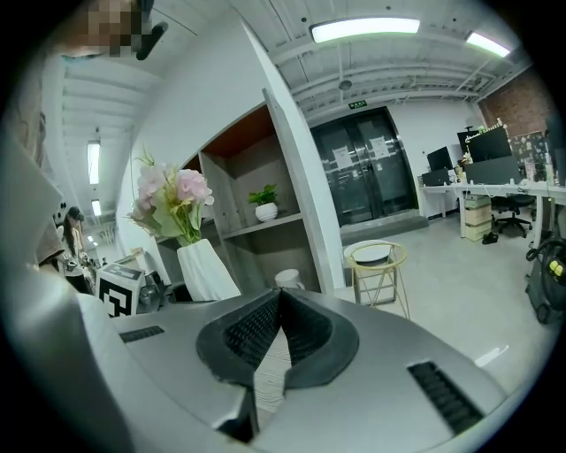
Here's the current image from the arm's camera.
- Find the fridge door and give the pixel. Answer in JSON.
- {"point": null}
- Give me the depth of the round side table. Use m. Roughly is fine. Answer in JSON.
- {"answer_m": 1.02}
